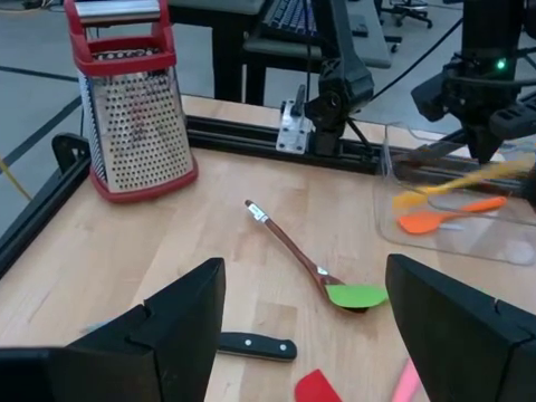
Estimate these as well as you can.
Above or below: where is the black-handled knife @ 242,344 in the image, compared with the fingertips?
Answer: Below.
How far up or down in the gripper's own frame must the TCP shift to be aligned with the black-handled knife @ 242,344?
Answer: Down 0.20 m.
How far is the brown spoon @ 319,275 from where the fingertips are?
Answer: 0.35 m.
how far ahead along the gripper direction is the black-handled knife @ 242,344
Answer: 0.20 m.
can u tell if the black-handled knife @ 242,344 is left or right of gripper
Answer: Left.
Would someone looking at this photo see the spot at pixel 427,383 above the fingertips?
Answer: No.
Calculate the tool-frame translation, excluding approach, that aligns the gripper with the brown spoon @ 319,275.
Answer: Right 0.05 m, down 0.18 m.
